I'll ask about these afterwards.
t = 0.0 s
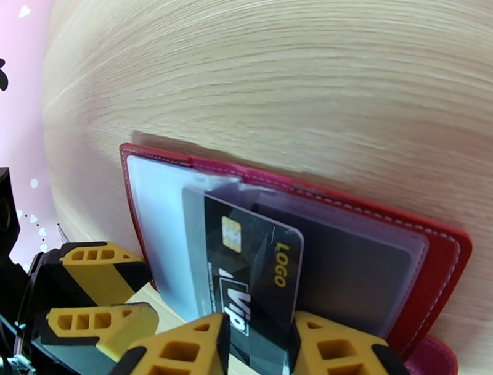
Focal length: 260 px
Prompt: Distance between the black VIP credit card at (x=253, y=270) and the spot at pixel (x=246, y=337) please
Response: The distance is about 3.8 centimetres.

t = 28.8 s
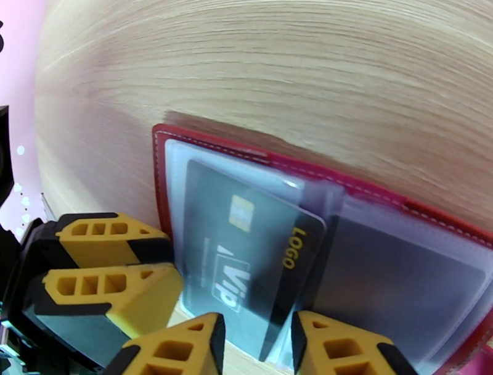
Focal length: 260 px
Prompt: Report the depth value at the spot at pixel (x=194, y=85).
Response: It's 9.4 centimetres away.

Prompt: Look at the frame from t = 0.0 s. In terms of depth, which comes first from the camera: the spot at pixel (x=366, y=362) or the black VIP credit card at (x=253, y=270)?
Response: That's the spot at pixel (x=366, y=362).

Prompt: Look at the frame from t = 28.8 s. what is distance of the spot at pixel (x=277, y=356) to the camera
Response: I'd estimate 10.2 centimetres.

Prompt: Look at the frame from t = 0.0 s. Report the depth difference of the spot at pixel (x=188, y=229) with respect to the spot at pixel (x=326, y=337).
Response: By about 3.6 centimetres.

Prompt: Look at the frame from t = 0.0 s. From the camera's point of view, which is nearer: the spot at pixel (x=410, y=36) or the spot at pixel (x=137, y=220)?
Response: Going with the spot at pixel (x=410, y=36).

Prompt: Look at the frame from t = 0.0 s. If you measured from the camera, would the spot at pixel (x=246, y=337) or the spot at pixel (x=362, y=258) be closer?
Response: I'd say the spot at pixel (x=362, y=258).

